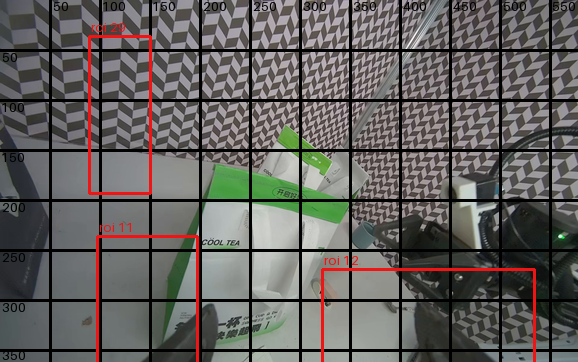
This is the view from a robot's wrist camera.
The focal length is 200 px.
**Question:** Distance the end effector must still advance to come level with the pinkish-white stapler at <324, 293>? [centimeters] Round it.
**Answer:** About 27 cm.

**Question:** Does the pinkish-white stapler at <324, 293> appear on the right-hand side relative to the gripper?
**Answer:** Yes.

